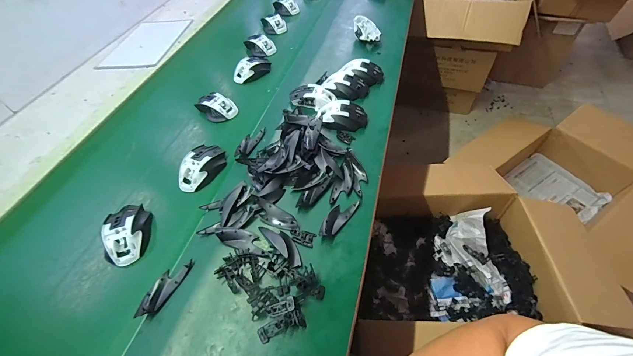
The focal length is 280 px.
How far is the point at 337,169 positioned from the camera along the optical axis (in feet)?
1.836

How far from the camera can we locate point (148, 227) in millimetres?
510

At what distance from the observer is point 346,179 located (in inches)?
21.81

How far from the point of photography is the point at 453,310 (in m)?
0.785

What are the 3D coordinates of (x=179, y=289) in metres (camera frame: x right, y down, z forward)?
(-0.214, 0.175, 0.442)

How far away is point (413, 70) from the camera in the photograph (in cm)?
145.6

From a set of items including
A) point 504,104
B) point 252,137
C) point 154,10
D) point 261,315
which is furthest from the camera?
point 504,104

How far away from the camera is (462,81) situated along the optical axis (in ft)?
4.627

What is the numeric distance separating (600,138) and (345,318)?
1.379 metres

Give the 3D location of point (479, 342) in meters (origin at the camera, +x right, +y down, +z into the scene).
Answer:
(0.166, 0.168, 0.288)

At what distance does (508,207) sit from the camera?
2.943 ft

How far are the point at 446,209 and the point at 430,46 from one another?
85.6 cm

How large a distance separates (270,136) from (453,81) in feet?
3.919

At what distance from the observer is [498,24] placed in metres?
1.108

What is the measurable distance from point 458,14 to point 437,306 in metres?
1.089

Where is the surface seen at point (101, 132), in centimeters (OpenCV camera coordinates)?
(-53.9, -11.3, 70.9)

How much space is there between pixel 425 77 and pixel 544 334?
1.426 meters

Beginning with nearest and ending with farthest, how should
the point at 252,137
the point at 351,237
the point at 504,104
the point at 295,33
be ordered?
the point at 351,237 < the point at 252,137 < the point at 295,33 < the point at 504,104

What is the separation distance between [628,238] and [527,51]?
1.113 meters

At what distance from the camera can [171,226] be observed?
51.5cm

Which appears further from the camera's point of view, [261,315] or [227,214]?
[227,214]

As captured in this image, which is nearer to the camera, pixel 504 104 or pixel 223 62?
pixel 223 62

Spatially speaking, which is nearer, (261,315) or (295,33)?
(261,315)
